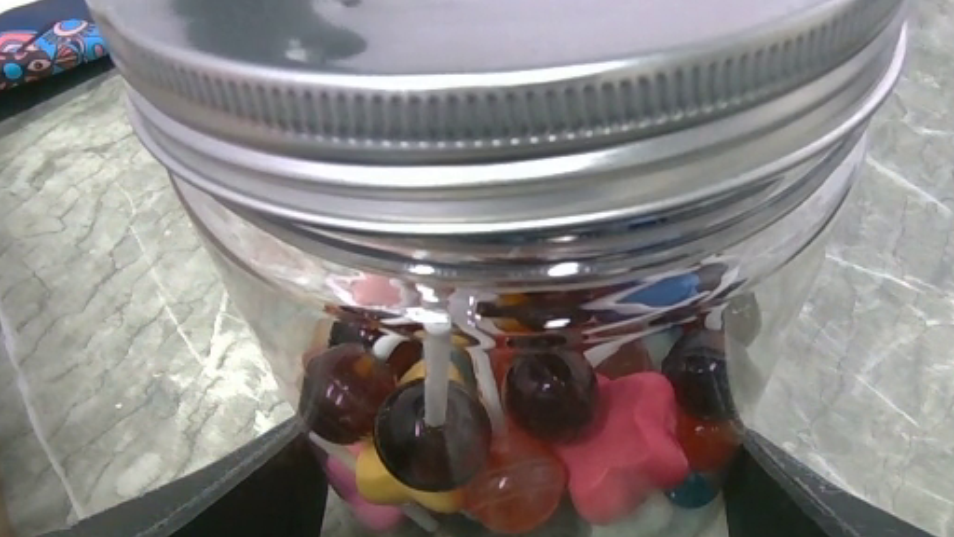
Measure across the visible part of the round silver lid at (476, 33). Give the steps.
Real size ≈ 6.7 cm
Endpoints: (105, 33), (897, 33)
Size in pixels = 897 - 105 = 792 px
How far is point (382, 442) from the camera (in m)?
0.092
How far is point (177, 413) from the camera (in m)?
0.158
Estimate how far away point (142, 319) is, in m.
0.173
